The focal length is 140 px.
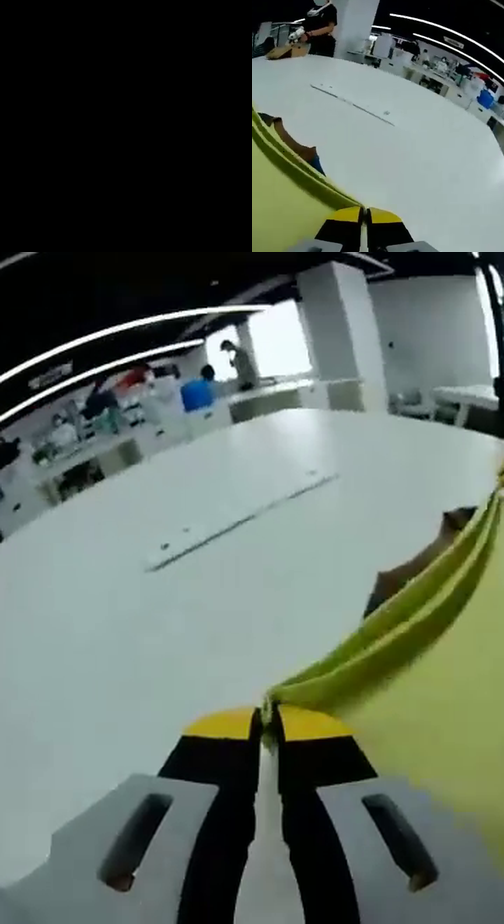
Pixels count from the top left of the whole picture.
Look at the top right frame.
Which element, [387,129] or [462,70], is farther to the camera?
[462,70]

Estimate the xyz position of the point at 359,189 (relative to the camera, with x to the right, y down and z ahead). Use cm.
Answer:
(-2.2, 7.6, 15.1)

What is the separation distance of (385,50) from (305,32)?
146.3 cm

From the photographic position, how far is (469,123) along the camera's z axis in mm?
526

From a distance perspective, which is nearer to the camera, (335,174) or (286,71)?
(335,174)

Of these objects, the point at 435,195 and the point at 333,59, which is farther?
the point at 333,59

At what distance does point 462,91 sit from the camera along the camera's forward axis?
71.76 inches

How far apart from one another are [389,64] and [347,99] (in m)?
1.990

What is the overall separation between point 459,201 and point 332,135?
241 mm

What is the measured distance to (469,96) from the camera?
178.0 centimetres

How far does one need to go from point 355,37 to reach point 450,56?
454.8 cm

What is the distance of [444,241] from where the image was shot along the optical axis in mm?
110

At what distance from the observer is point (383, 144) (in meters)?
0.237

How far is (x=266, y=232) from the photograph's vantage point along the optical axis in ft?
0.210

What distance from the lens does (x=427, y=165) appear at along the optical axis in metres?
0.222

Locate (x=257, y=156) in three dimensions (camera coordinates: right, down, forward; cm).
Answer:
(-15.8, 3.6, 12.5)

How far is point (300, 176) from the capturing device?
0.127m
